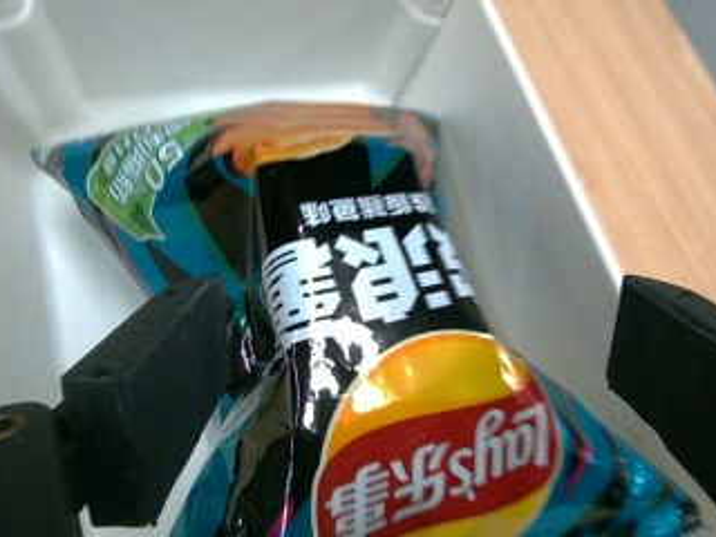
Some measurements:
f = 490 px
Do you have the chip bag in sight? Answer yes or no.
yes
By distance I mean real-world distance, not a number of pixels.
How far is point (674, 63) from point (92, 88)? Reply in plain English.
That's roughly 385 mm.
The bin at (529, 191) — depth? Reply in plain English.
Estimated at 191 mm.
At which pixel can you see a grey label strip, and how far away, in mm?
I can't find the grey label strip in this picture.
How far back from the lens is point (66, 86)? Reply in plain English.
195 mm from the camera.
